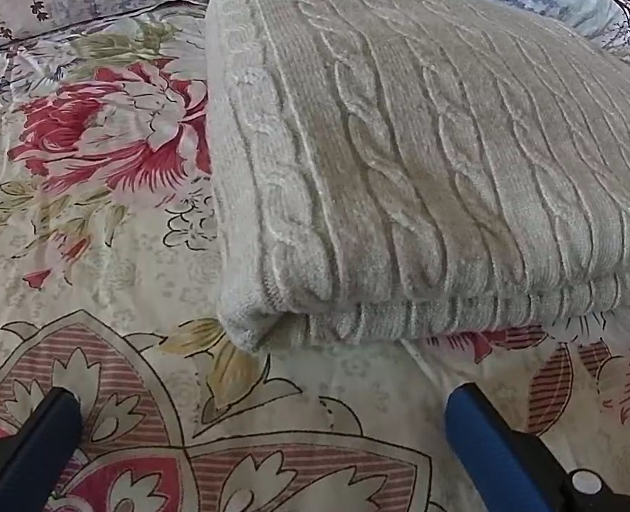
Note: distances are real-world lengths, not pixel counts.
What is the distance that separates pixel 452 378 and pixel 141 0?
0.966 feet

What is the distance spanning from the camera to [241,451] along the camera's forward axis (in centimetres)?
10.2

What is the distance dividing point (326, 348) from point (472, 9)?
0.17 m

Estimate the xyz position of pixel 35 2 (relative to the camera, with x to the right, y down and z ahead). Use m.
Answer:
(-0.180, -0.174, 0.213)

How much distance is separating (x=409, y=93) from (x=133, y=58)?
17.8 cm

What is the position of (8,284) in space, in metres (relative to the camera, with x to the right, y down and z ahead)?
(-0.105, 0.009, 0.125)

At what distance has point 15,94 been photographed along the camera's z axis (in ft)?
0.65

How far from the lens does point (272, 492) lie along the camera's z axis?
0.10 meters

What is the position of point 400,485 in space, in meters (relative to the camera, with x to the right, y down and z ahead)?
(0.023, 0.057, 0.099)

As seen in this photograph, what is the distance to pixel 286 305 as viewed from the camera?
0.318ft

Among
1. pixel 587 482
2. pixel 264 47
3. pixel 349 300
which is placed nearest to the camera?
pixel 587 482

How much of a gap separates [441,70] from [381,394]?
0.334 ft

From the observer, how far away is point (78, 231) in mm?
141

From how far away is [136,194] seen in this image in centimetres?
15.4

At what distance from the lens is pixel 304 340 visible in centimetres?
11.6

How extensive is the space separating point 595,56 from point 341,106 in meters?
0.18

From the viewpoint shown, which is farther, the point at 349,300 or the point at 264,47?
the point at 264,47

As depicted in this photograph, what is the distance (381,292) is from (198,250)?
2.61 inches

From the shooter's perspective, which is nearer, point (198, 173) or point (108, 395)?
point (108, 395)

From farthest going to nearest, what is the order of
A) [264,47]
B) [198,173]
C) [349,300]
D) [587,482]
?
1. [198,173]
2. [264,47]
3. [349,300]
4. [587,482]

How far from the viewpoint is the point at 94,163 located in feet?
0.54

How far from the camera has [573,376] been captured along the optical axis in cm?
12.3

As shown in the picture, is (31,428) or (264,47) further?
(264,47)
